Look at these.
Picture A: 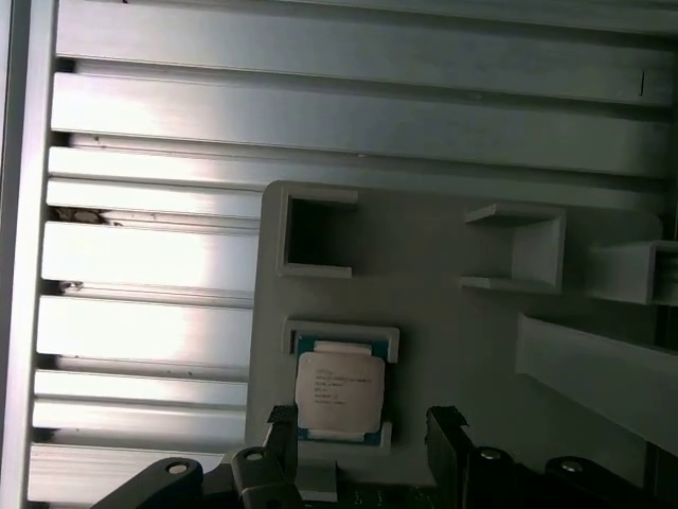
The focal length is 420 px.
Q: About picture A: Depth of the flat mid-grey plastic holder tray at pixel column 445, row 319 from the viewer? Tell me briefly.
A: It's about 8.7 inches away.
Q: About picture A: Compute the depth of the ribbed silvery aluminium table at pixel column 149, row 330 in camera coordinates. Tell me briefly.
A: It's 8.8 inches away.
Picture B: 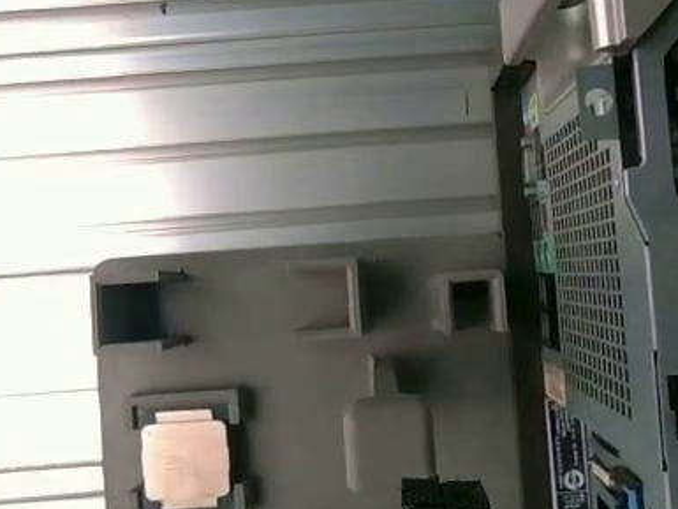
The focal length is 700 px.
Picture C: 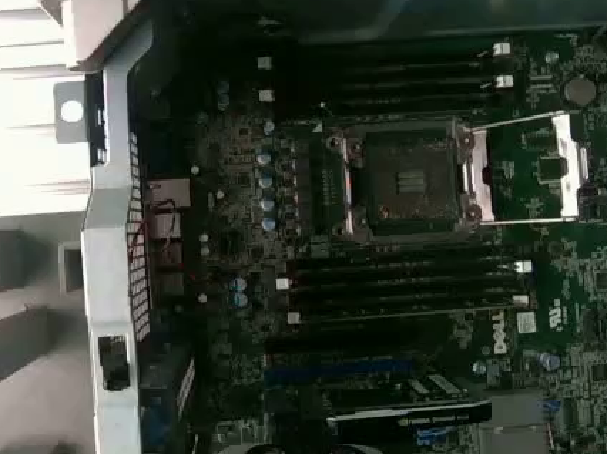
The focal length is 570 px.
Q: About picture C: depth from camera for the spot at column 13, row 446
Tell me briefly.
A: Its depth is about 14.0 inches.
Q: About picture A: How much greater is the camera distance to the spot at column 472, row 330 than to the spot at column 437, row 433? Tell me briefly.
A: Something like 3.7 inches.
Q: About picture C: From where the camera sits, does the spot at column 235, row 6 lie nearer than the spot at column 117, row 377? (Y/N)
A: N.
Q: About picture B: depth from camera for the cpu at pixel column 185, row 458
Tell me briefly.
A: Roughly 14.0 inches from the viewpoint.
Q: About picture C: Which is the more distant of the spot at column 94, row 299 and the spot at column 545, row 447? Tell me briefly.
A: I think the spot at column 545, row 447.
